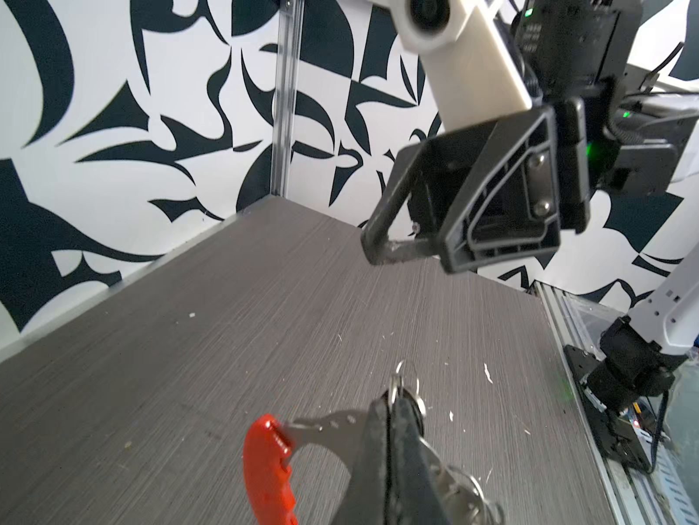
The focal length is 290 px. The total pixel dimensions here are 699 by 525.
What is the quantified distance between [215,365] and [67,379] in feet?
0.45

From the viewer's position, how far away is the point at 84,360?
1.250 ft

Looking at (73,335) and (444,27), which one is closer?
(444,27)

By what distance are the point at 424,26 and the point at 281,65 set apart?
0.65 meters

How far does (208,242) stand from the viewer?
589mm

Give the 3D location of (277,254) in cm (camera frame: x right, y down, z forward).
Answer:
(-13.6, -1.7, 60.0)

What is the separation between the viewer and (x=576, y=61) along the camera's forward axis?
0.16 metres

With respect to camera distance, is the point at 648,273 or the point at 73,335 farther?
the point at 648,273

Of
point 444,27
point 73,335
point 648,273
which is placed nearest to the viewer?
point 444,27

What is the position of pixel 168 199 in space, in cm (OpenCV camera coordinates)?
(-30.3, -10.3, 54.2)

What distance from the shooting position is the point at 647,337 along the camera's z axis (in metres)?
0.36

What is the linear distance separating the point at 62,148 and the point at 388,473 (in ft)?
1.61

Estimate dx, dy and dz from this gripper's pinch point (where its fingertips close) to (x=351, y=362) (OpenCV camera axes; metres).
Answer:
(-0.005, 0.088, 0.340)

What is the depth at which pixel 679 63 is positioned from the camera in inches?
17.17

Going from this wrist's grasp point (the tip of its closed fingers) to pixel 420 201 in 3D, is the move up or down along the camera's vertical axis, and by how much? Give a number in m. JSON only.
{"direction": "up", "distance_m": 0.081}

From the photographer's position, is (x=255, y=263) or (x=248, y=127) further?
(x=248, y=127)

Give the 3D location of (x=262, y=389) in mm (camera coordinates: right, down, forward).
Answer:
(-104, 146, 386)

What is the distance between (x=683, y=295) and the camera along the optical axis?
32.2 centimetres

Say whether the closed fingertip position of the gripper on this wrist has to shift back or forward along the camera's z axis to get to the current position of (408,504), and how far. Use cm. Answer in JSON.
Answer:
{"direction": "back", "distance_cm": 3.7}

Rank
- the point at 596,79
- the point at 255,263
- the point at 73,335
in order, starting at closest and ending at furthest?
1. the point at 596,79
2. the point at 73,335
3. the point at 255,263

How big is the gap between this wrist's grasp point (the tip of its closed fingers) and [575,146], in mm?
144

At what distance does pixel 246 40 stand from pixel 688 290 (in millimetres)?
792

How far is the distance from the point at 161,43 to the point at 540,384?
757mm

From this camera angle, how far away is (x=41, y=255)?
403mm

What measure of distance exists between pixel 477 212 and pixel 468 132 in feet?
0.20

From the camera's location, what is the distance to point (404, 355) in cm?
46.2

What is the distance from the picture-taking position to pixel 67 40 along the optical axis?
350 millimetres
